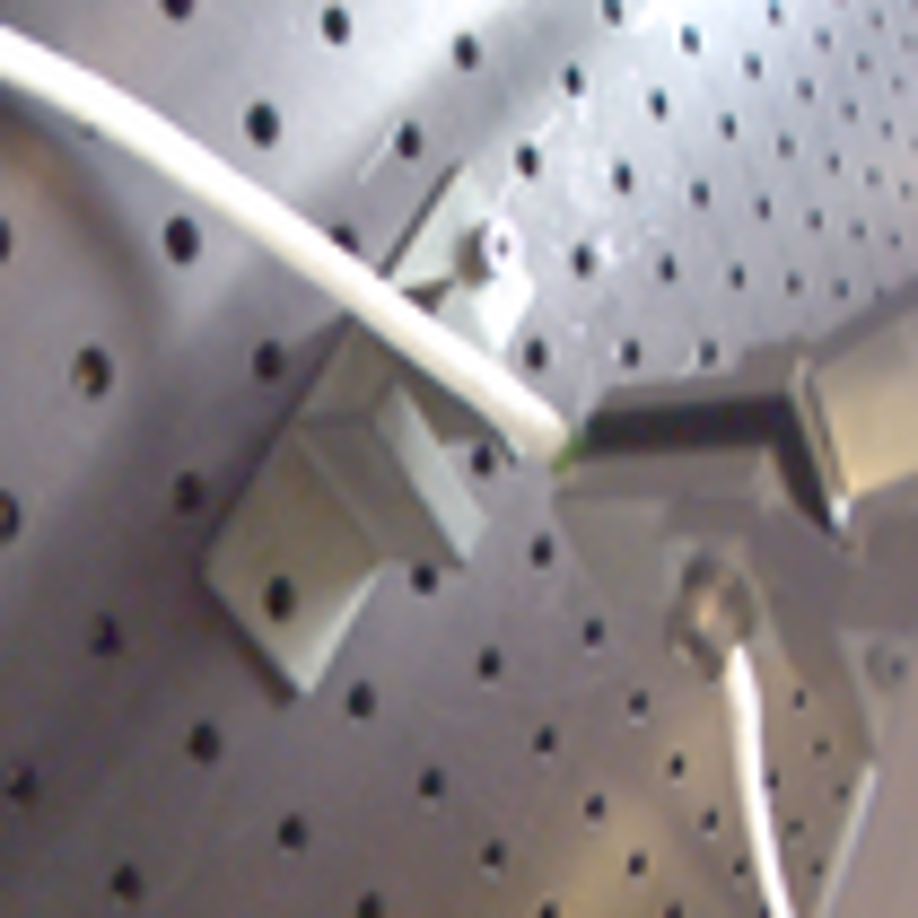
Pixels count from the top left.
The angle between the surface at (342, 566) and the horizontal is 2 degrees.
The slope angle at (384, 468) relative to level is 87 degrees.
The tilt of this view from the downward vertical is 39 degrees.
